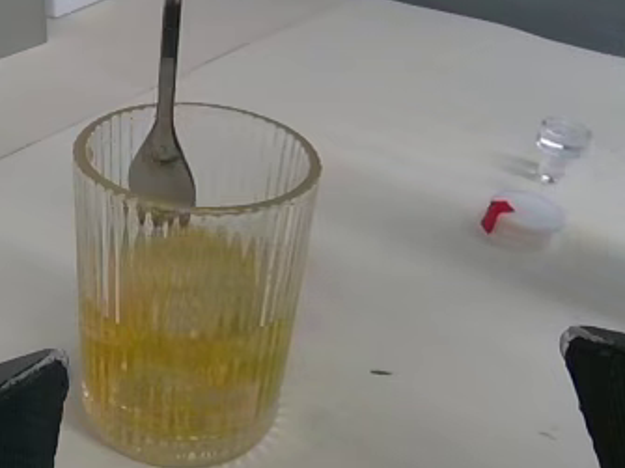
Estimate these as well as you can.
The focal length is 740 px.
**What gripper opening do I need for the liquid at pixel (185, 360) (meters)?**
approx. 0.064 m

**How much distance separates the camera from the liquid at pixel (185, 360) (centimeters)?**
approx. 21.5 cm

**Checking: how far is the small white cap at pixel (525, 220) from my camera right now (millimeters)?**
approx. 371 mm

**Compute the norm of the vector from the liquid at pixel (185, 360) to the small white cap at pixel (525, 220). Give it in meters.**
approx. 0.228 m

